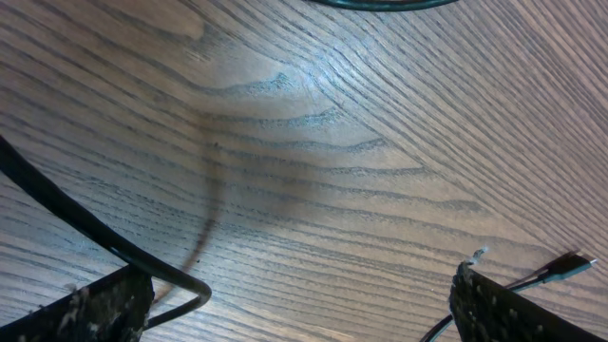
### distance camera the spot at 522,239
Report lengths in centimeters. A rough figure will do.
21 centimeters

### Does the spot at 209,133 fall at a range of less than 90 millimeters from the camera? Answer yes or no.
no

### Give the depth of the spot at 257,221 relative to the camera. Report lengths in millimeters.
162 millimeters

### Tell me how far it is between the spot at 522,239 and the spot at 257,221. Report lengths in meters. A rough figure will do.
0.19 meters

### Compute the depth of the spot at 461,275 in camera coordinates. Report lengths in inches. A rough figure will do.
4 inches

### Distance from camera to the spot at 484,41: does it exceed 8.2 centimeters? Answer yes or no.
yes

